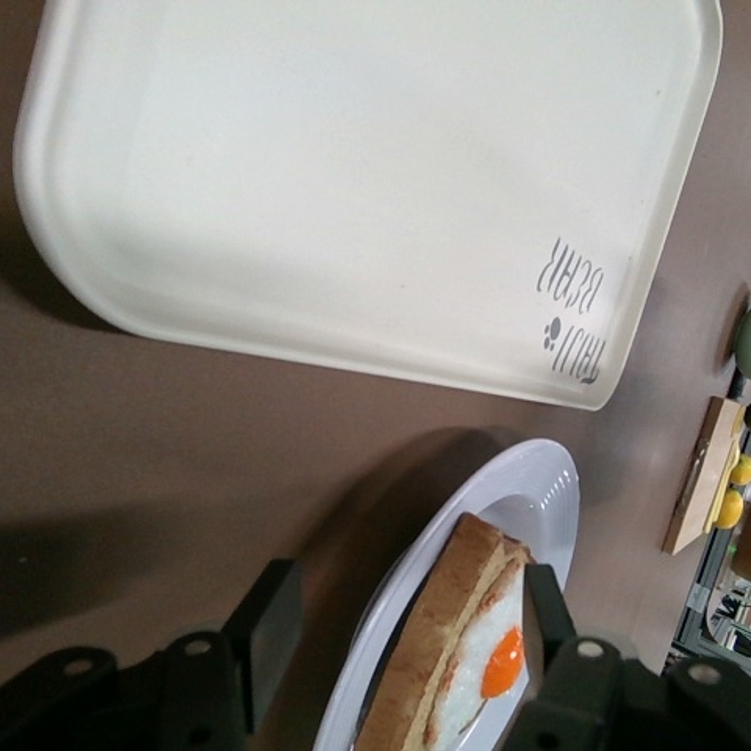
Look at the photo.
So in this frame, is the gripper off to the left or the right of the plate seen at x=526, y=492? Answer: Left.
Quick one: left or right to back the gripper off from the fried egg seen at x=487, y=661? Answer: Left.
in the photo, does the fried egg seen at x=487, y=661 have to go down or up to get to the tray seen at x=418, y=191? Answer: Up.
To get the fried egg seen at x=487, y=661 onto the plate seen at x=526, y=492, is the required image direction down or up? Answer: Up.
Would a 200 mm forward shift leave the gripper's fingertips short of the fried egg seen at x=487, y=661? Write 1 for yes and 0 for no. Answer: 0
